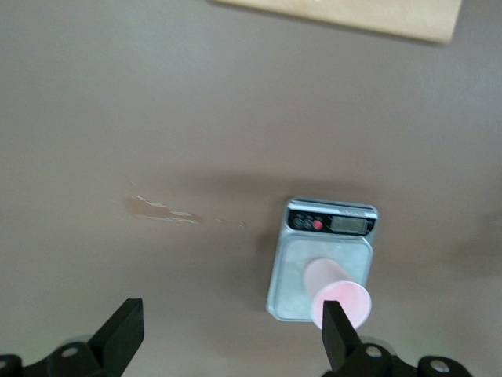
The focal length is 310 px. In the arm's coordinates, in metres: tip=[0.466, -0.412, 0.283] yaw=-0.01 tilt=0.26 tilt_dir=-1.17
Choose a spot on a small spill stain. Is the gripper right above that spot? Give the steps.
Small spill stain: at (136, 206)
Spot straight below the gripper: (224, 171)
Offset right in the image: about -0.129 m
Offset up in the image: about -0.045 m
Image right, in the arm's axes = (cos(yaw), sin(yaw)) = (cos(-0.01), sin(-0.01)) = (1.000, -0.010)
Image up, in the arm's axes = (-sin(yaw), cos(yaw)) = (0.010, 1.000)
Move = offset right * image right + offset up * image up = -0.129 * (1.000, -0.010) + (-0.045) * (0.010, 1.000) = (-0.129, -0.044) m
New position = tip + move = (0.466, -0.412) + (-0.129, -0.044) = (0.337, -0.456) m
Length of the move = sqrt((-0.129)^2 + (-0.044)^2) = 0.136 m
Lined up (within 0.02 m)? 0.136 >= 0.02, so no
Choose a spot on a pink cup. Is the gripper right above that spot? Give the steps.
Pink cup: at (328, 283)
Spot straight below the gripper: (224, 171)
Offset right in the image: about 0.124 m
Offset up in the image: about -0.124 m
Image right, in the arm's axes = (cos(yaw), sin(yaw)) = (cos(-0.01), sin(-0.01)) = (1.000, -0.010)
Image up, in the arm's axes = (-sin(yaw), cos(yaw)) = (0.010, 1.000)
Move = offset right * image right + offset up * image up = 0.124 * (1.000, -0.010) + (-0.124) * (0.010, 1.000) = (0.123, -0.125) m
New position = tip + move = (0.466, -0.412) + (0.123, -0.125) = (0.589, -0.537) m
Length of the move = sqrt(0.123^2 + (-0.125)^2) = 0.175 m
Lined up (within 0.02 m)? 0.175 >= 0.02, so no
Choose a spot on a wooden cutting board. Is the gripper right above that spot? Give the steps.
Wooden cutting board: at (429, 20)
Spot straight below the gripper: (224, 171)
Offset right in the image: about 0.280 m
Offset up in the image: about 0.196 m
Image right, in the arm's axes = (cos(yaw), sin(yaw)) = (cos(-0.01), sin(-0.01)) = (1.000, -0.010)
Image up, in the arm's axes = (-sin(yaw), cos(yaw)) = (0.010, 1.000)
Move = offset right * image right + offset up * image up = 0.280 * (1.000, -0.010) + 0.196 * (0.010, 1.000) = (0.282, 0.193) m
New position = tip + move = (0.466, -0.412) + (0.282, 0.193) = (0.748, -0.219) m
Length of the move = sqrt(0.282^2 + 0.193^2) = 0.342 m
Lined up (within 0.02 m)? 0.342 >= 0.02, so no
